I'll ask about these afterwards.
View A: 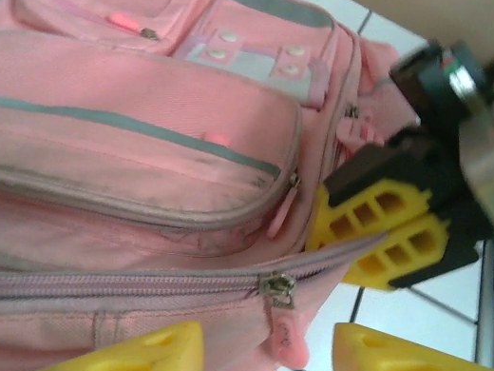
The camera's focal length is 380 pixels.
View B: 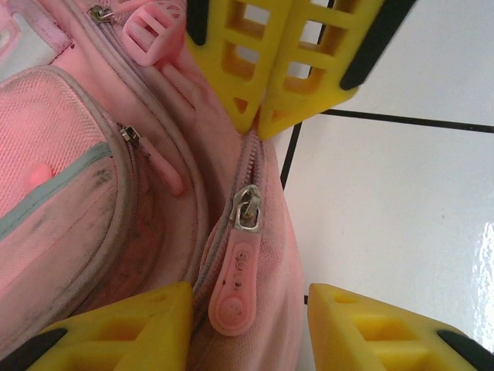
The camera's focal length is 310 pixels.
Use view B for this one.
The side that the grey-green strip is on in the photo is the left.
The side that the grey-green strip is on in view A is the left.
